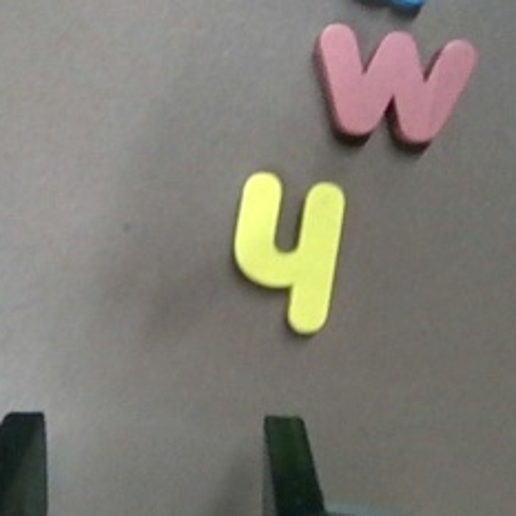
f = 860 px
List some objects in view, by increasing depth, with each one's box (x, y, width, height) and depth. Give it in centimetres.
1. yellow number four: [235, 173, 110, 161]; 19.4 cm
2. pink letter W: [314, 24, 162, 122]; 19.4 cm

